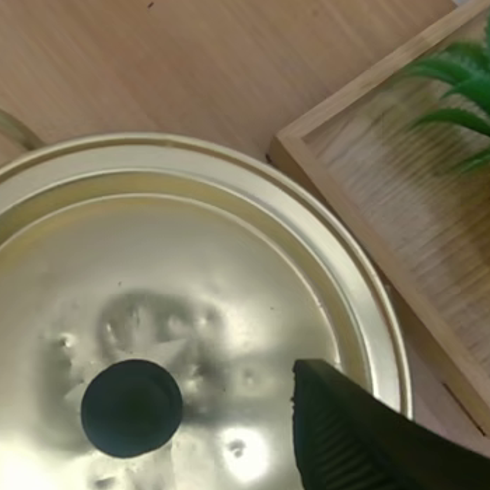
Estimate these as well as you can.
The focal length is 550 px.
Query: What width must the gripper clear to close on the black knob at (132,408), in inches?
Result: 1.1 in
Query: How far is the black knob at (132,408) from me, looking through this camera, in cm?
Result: 14.1 cm
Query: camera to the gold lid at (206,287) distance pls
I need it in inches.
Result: 6.8 in
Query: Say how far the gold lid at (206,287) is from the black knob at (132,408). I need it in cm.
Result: 4.8 cm
